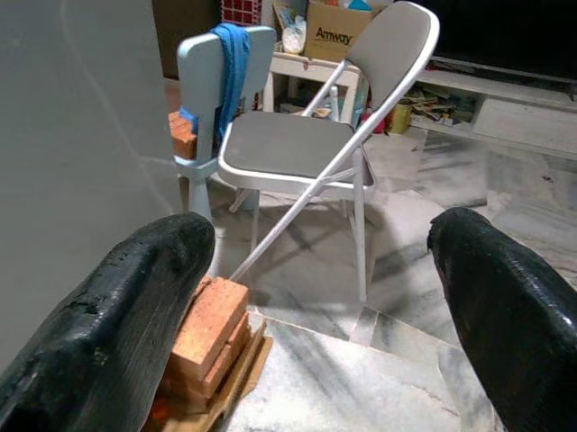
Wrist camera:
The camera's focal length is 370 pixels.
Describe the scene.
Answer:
An indoor room with a marble-look floor has a folding chair with a grey seat in the middle and a light blue chair beside it. Orange-red bricks are stacked near the front, and a cardboard box and other clutter sit in the background. Two dark gripper fingers reach in from the sides.
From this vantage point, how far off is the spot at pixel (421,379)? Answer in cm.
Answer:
85.9 cm
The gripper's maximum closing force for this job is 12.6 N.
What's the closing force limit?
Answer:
12.6 N
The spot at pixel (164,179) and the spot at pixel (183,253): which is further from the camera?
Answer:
The spot at pixel (164,179)
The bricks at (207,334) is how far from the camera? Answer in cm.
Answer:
70.2 cm
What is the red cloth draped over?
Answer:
The draped cloth is blue, not red, and it hangs over the back of a light blue chair.
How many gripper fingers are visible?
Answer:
Two gripper fingers.
